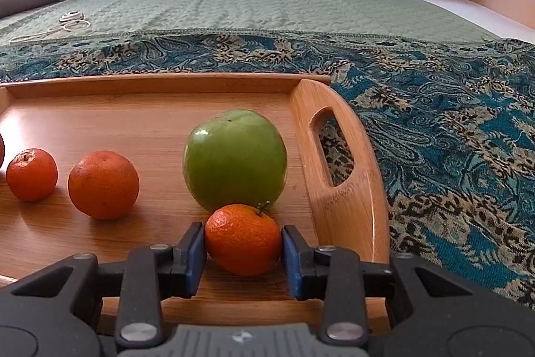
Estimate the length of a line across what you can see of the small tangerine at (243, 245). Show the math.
True size ≈ 2.8 cm
Edge pixels: (243, 204), (243, 276)
Size in pixels = 276 − 204 = 72 px
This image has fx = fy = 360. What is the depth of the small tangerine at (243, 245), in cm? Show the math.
Depth = focal length × true size / size in pixels = 360 × 2.8 / 72 = 14.0 cm
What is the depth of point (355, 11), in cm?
78.2
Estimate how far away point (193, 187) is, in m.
0.19
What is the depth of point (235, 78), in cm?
33.5
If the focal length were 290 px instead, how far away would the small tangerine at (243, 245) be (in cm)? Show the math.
Depth = focal length × true size / size in pixels = 290 × 2.8 / 72 = 11.3 cm
